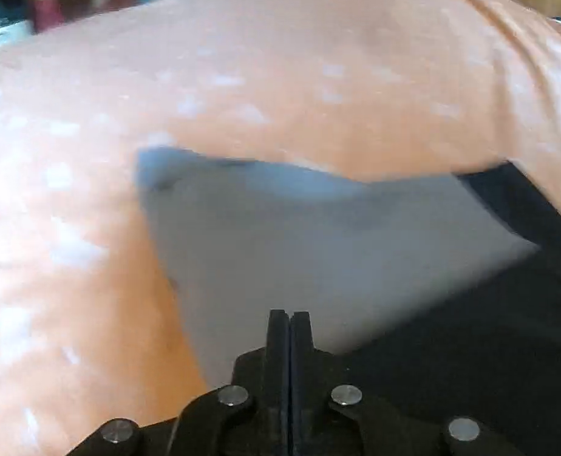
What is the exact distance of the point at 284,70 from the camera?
1.461 feet

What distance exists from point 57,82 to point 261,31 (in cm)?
32.8

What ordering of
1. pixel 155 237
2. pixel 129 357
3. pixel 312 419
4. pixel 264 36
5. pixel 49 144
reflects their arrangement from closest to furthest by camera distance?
pixel 312 419 → pixel 129 357 → pixel 155 237 → pixel 49 144 → pixel 264 36

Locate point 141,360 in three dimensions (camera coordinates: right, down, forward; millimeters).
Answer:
(-74, 70, 181)

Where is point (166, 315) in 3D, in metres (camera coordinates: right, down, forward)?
(-0.065, 0.049, 0.203)

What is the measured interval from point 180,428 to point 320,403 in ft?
0.102

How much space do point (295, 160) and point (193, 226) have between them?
0.120 meters

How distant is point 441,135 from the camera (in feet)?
1.186

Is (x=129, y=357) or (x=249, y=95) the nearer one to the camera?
(x=129, y=357)

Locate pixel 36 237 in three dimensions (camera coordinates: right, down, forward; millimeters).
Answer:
(-179, 7, 236)

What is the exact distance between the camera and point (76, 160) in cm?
30.2

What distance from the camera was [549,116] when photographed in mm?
421

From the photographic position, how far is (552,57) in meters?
0.500

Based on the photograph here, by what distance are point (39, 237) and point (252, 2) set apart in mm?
704

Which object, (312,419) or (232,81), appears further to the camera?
(232,81)

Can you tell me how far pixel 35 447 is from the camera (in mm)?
131

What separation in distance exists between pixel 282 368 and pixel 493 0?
89.2 centimetres

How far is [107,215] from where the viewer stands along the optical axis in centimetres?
25.9

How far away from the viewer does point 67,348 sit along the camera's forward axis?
17.9 centimetres

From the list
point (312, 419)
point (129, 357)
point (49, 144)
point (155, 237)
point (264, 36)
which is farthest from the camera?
point (264, 36)

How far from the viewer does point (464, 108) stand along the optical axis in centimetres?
40.7

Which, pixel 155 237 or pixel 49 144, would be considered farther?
pixel 49 144
